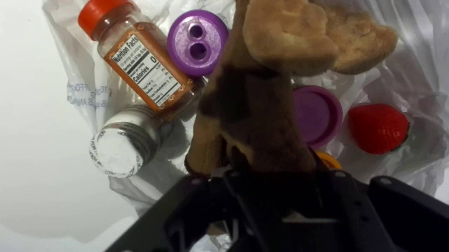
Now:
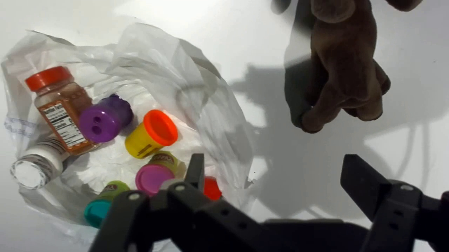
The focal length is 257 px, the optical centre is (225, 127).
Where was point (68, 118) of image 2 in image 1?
[150, 56]
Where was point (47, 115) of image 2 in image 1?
[119, 64]
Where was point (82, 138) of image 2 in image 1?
[176, 84]
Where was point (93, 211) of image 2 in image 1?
hidden
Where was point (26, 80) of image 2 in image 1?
[78, 19]
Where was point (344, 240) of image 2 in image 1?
on the gripper
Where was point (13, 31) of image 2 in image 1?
out of view
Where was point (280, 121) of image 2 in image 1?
out of view
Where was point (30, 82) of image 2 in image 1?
[83, 19]
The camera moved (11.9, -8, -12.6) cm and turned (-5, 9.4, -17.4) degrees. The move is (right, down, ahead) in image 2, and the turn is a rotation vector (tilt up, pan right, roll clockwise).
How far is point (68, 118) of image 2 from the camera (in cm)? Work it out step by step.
In image 1: (150, 56)
Lens distortion: small
Corrected for the turn = (150, 56) rotated by (5, -9.4, 17.4) degrees = (130, -1)
Disparity in y = -1 - 118 = -119 px
Pixels from centre = -1 - 127 = -128 px
Depth = (focal length * move down - pixels from centre * move ahead) / disparity = (257 * (-8) - (-128) * (-12.6)) / (-119) = (-2056 - 1612.8) / (-119) = -3668.8 / (-119) = 30.8 cm
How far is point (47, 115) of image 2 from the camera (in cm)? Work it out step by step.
In image 1: (119, 64)
Lens distortion: small
Corrected for the turn = (119, 64) rotated by (5, -9.4, 17.4) degrees = (93, -6)
Disparity in y = -6 - 115 = -121 px
Pixels from centre = -6 - 127 = -133 px
Depth = (focal length * move down - pixels from centre * move ahead) / disparity = (257 * (-8) - (-133) * (-12.6)) / (-121) = (-2056 - 1675.8) / (-121) = -3731.8 / (-121) = 30.8 cm
